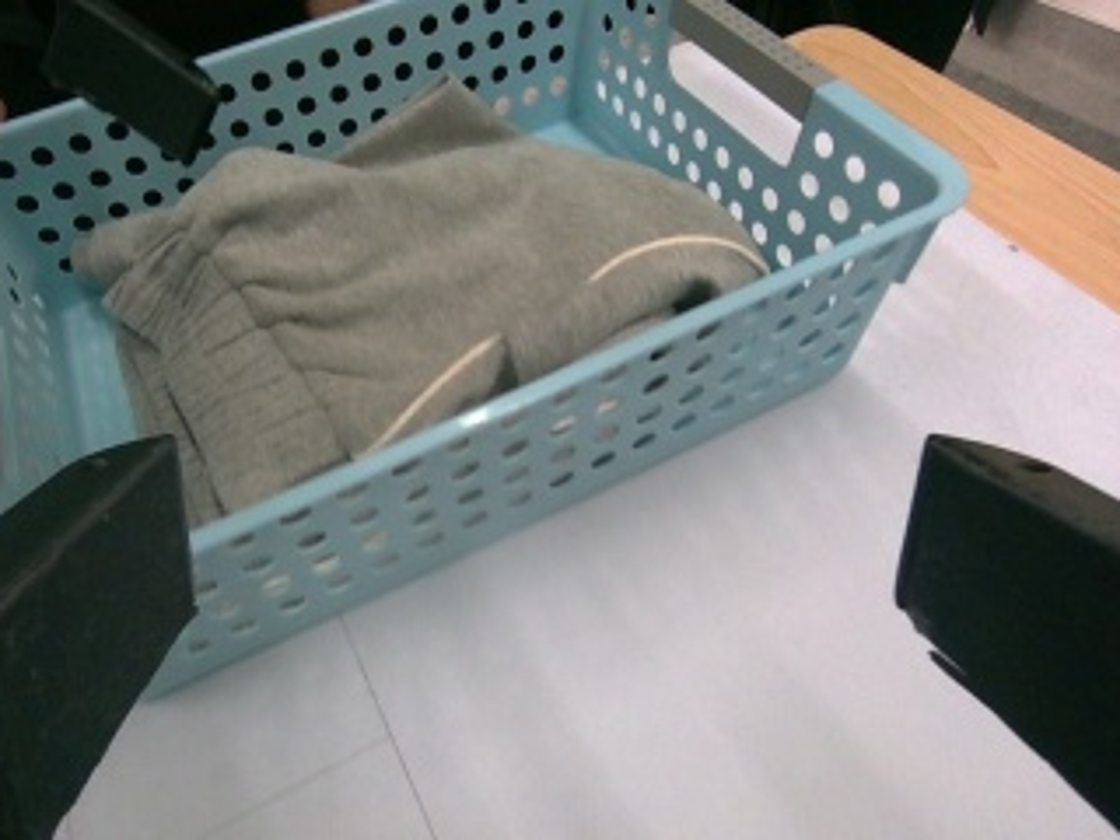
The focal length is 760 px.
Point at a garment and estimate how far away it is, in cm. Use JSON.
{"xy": [351, 288], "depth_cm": 27.5}
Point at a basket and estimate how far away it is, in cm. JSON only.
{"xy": [561, 61], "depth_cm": 35.6}
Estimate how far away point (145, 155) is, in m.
0.31
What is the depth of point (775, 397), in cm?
26.1
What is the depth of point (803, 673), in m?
0.22
